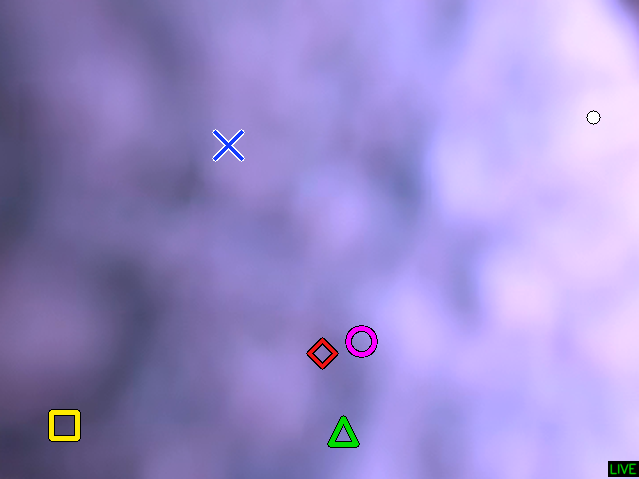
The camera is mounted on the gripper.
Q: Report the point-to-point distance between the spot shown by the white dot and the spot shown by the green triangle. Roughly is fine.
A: about 5 cm
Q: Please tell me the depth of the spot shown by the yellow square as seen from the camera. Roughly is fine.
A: about 5 cm
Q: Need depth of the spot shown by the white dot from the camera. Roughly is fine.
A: about 7 cm
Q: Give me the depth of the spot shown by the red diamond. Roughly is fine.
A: about 6 cm
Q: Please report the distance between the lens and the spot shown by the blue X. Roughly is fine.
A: about 5 cm
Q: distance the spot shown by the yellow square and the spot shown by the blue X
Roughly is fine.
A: about 3 cm
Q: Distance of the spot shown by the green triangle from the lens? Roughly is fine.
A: about 6 cm
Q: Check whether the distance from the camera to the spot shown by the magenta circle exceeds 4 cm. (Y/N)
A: Y
